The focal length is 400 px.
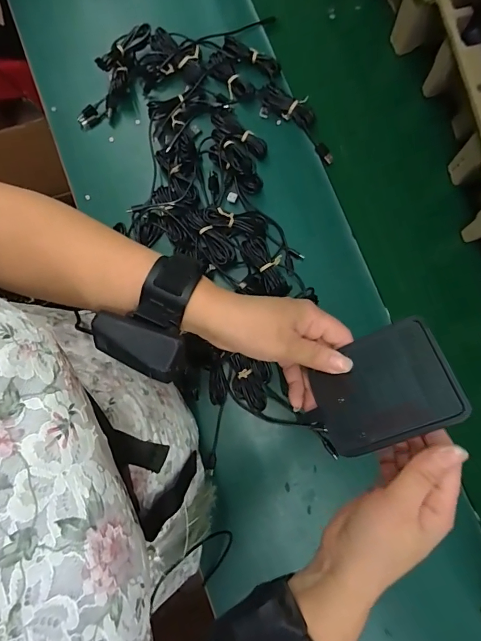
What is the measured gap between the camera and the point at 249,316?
0.960 ft

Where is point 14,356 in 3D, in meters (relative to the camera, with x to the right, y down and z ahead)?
(-0.103, 0.016, 0.182)

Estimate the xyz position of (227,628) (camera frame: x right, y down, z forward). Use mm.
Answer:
(-8, 192, 249)

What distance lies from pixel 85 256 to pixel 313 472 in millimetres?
393

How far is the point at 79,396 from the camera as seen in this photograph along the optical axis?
0.684 ft

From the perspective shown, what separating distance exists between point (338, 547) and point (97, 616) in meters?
0.168

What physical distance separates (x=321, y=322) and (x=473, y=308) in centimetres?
39.8

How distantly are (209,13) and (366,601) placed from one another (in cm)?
83.1

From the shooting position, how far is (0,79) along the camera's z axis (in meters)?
0.930

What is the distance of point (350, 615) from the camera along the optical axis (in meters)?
0.252

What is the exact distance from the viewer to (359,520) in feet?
0.873

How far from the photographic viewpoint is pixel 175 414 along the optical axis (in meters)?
0.368

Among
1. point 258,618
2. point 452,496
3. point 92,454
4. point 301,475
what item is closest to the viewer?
point 92,454

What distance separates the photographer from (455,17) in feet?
1.568

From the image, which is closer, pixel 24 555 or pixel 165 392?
pixel 24 555

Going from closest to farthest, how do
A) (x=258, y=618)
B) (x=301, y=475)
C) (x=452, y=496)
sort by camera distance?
(x=258, y=618) → (x=452, y=496) → (x=301, y=475)

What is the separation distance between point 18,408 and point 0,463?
2.4 centimetres

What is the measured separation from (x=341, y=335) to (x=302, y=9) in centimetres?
57.3

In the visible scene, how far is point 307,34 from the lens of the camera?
60.8cm

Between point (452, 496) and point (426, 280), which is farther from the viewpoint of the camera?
point (426, 280)

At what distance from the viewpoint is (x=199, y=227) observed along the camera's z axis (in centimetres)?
53.5

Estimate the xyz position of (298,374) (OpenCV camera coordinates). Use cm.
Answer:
(5.1, 4.7, 34.7)

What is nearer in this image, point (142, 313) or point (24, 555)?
point (24, 555)
